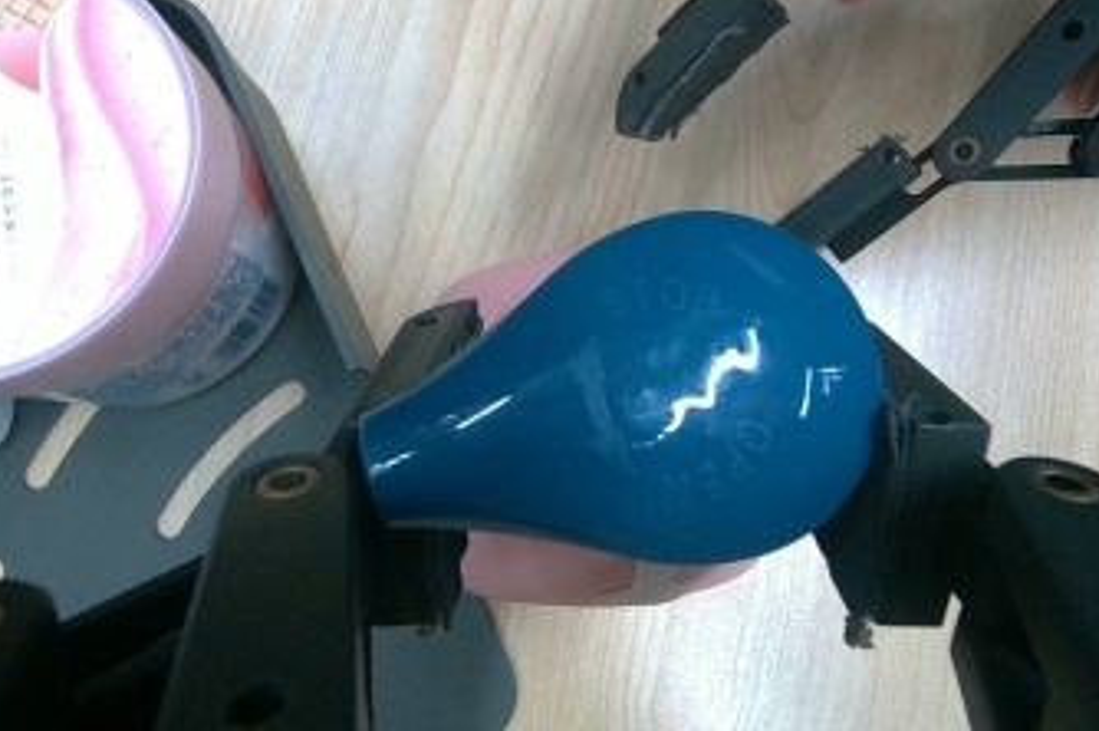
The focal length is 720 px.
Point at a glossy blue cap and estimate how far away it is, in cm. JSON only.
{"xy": [646, 426], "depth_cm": 6.8}
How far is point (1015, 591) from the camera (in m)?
0.062
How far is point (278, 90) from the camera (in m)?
0.223
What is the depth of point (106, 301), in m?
0.140
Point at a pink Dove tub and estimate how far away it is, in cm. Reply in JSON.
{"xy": [83, 258], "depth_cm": 14.1}
